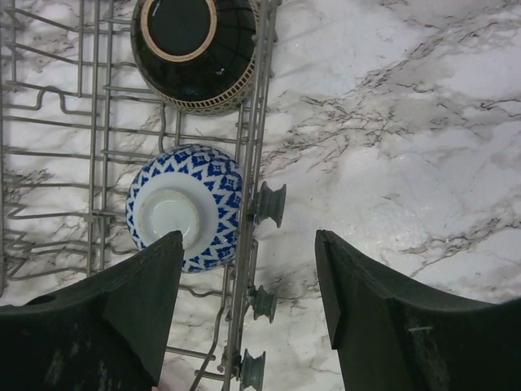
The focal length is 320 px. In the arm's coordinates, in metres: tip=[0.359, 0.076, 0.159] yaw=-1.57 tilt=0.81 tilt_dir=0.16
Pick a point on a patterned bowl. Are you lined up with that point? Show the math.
Patterned bowl: pixel (187, 191)
Where the gripper would land if lowered vertically: (280, 210)
Offset right in the image ≈ -0.065 m
Offset up in the image ≈ 0.019 m
Image right, in the arm's axes = (cos(yaw), sin(yaw)) = (cos(-1.57), sin(-1.57)) = (0.001, -1.000)
Image up, in the arm's axes = (-sin(yaw), cos(yaw)) = (1.000, 0.001)
Move = offset right × image right + offset up × image up = -0.065 × (0.001, -1.000) + 0.019 × (1.000, 0.001) = (0.019, 0.065) m
Target = tip + move = (0.359, 0.076) + (0.019, 0.065) = (0.378, 0.141) m
Length of the move = √(0.019² + 0.065²) = 0.068 m
Lined up (within 0.02 m)? 0.068 ≥ 0.02, so no
